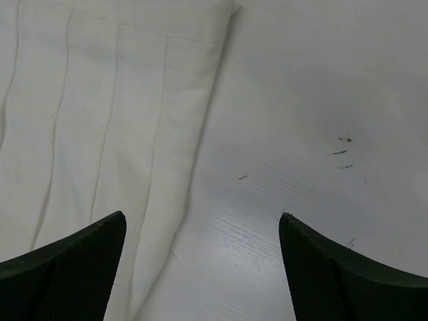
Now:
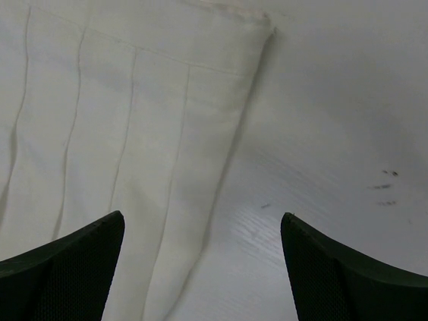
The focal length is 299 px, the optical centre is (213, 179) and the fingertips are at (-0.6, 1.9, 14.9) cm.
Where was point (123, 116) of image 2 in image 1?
[108, 88]
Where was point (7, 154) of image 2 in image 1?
out of view
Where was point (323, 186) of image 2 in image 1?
[290, 155]
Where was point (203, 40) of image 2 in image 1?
[178, 14]
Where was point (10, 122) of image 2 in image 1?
out of view
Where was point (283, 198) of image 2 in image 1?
[257, 169]
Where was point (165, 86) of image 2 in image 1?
[146, 58]
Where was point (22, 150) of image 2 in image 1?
[11, 125]
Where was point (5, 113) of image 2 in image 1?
out of view
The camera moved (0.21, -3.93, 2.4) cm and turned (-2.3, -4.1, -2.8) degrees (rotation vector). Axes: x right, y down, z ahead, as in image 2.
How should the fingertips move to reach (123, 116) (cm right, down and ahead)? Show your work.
Same point in image 1: (108, 88)
Lens distortion: small
Corrected for the turn = (108, 88) rotated by (2.3, 4.1, 2.8) degrees = (135, 72)
Parallax in y = 72 - 116 = -44 px
Pixels from centre = 72 - 179 = -107 px
Depth = (focal length * move down - pixels from centre * move ahead) / parallax = (299 * (-3.93) - (-107) * 2.4) / (-44) = (-1175.07 - (-256.8)) / (-44) = -918.27 / (-44) = 20.9 cm
Right of the camera = (x - centre x) * depth / focal length = (123 - 213) * 20.9 / 299 = -6.3 cm
Down from the camera = (y - centre y) * depth / focal length = (116 - 179) * 20.9 / 299 = -4.4 cm
From the fingertips = (right, down, depth) - fingertips = (-6.3, -4.4, 20.9) - (-0.6, 1.9, 14.9) = (-5.7, -6.3, 6.0) cm
Is that point where the fingertips would close? no
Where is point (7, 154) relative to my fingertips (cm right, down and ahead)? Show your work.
Same point in image 1: out of view, so can't triangulate
Depth: about 22.1 cm
Right of the camera: about -15.4 cm
Down from the camera: about -1.9 cm
From the fingertips = (right, down, depth) - fingertips = (-15.4, -1.9, 22.1) - (-0.6, 1.9, 14.9) = (-14.8, -3.8, 7.2) cm
Is that point where the fingertips would close? no
